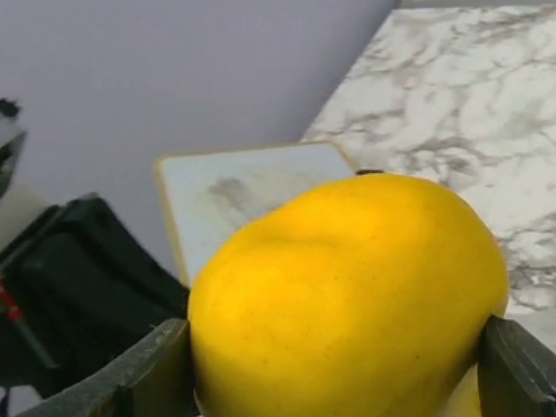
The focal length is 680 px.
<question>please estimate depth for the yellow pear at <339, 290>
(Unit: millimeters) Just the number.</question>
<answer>122</answer>
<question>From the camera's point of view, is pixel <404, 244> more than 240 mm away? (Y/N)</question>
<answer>N</answer>
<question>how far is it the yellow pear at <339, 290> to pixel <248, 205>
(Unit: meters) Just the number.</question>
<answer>0.568</answer>
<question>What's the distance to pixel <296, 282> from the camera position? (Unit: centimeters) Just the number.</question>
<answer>12.5</answer>
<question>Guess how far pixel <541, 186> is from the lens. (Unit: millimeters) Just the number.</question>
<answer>587</answer>
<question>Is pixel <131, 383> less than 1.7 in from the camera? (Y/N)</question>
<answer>N</answer>
